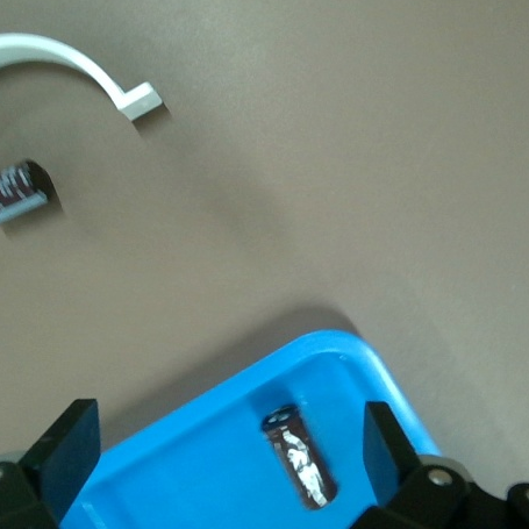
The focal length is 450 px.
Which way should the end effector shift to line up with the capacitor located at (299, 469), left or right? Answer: Right
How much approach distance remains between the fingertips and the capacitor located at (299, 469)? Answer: ~115 mm
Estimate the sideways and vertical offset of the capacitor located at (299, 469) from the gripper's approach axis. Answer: 36 mm right; 85 mm down
